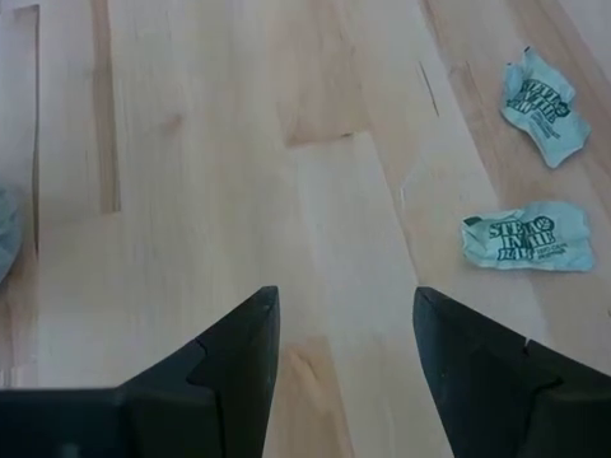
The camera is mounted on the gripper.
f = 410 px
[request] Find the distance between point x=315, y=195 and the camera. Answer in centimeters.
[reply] The camera is separated from point x=315, y=195 by 19.7 centimeters.
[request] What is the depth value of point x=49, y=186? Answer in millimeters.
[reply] The z-distance from the camera to point x=49, y=186 is 214 millimeters.
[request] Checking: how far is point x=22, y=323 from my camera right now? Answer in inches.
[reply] From where the picture was taken, point x=22, y=323 is about 7.5 inches away.
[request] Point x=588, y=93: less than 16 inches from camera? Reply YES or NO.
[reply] YES.
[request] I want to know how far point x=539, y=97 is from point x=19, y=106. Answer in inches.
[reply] Going straight from point x=539, y=97 to point x=19, y=106 covers 10.9 inches.
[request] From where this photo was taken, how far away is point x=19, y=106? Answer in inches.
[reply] From where the picture was taken, point x=19, y=106 is about 9.2 inches away.
